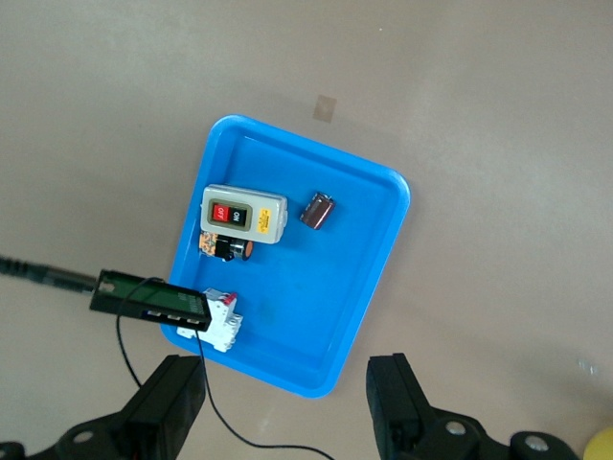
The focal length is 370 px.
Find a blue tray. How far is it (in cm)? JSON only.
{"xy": [305, 287], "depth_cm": 51.4}
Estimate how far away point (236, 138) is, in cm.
48.2
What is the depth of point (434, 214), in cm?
47.0
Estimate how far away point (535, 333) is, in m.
0.482
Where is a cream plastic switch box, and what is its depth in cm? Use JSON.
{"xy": [237, 213], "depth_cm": 45.1}
